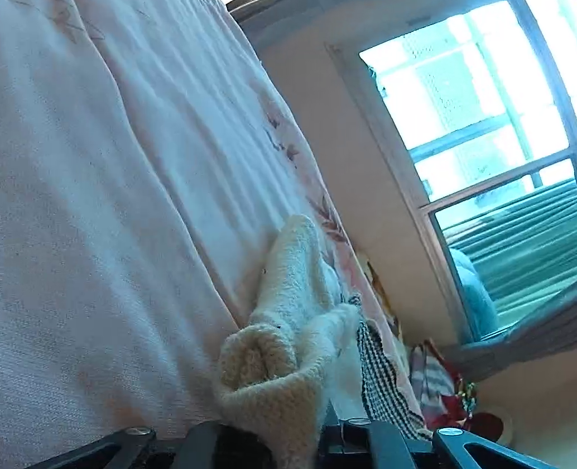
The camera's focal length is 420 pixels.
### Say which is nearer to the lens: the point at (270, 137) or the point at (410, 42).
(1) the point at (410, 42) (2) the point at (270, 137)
(2)

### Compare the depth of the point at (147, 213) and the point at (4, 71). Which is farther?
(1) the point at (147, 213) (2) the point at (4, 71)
(1)

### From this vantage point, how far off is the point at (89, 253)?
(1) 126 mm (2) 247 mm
(1)

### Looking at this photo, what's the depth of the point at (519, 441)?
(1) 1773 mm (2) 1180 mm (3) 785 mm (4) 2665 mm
(1)

